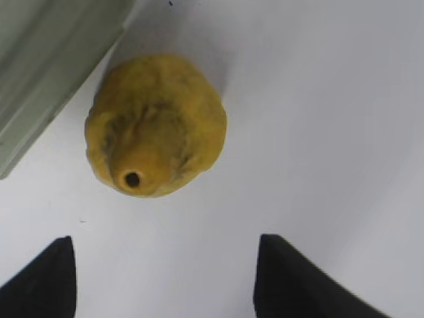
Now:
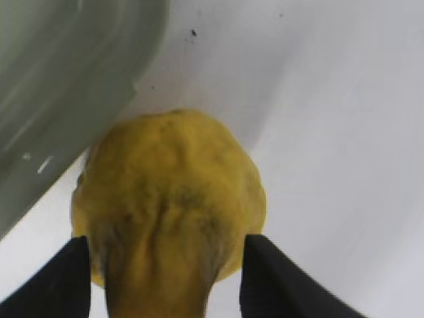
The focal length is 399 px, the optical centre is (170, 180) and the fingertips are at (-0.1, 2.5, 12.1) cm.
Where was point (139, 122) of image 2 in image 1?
[129, 61]
